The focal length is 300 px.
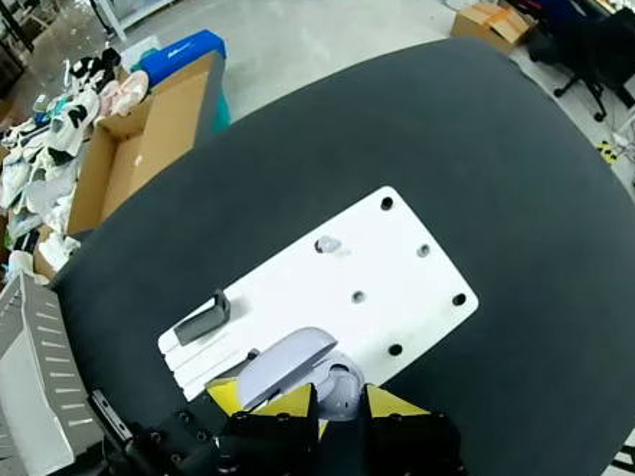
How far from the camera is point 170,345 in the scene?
274 mm

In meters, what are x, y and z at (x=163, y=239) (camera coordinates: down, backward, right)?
(-0.002, -0.324, -0.180)

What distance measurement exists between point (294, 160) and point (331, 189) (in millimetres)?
58

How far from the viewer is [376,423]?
0.257 feet

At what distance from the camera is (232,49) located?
1.586 m

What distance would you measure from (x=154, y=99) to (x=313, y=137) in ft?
1.581

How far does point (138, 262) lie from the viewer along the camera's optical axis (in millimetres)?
317

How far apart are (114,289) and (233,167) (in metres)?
0.210

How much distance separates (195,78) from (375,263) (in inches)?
22.25

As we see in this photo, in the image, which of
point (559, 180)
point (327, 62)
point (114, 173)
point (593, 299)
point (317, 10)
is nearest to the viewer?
point (593, 299)

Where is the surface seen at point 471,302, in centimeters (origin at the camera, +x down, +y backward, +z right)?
(6.2, -27.0, 15.3)

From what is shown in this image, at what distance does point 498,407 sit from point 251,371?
28.0 centimetres

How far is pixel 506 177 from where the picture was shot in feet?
1.054

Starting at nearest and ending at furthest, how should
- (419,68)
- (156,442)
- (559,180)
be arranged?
(156,442)
(559,180)
(419,68)

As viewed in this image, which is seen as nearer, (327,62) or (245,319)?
(245,319)

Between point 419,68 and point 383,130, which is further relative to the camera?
point 419,68

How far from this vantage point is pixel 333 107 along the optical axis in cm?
36.9

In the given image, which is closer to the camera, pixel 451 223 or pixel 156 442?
pixel 156 442

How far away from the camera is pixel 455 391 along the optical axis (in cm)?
24.8

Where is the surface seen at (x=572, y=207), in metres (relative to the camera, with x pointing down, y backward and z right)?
(-0.053, -0.305, 0.342)

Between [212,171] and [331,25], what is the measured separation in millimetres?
1814

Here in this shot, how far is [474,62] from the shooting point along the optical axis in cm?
40.0

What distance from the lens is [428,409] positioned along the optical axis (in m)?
0.245
